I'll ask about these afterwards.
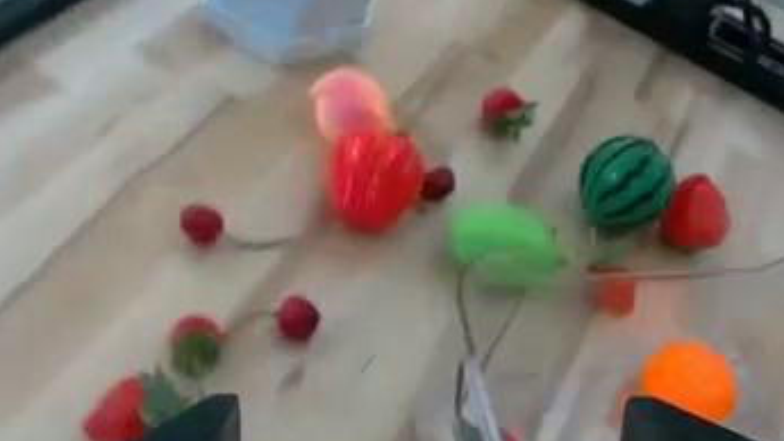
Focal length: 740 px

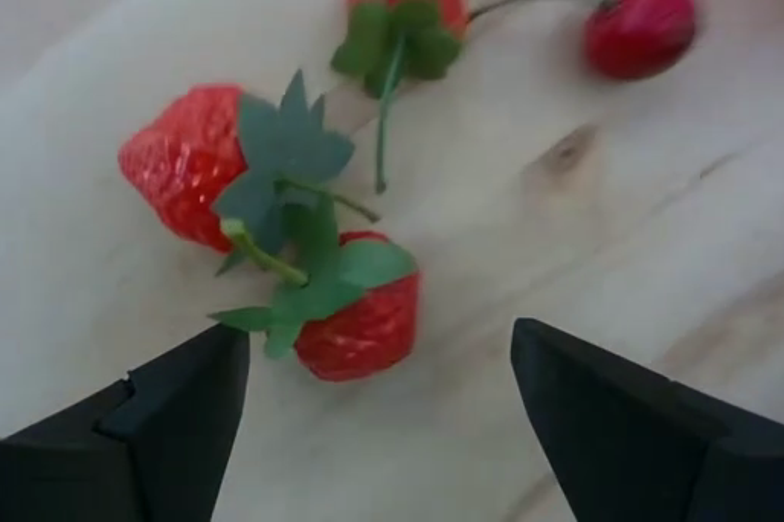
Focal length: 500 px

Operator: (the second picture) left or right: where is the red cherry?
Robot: Right.
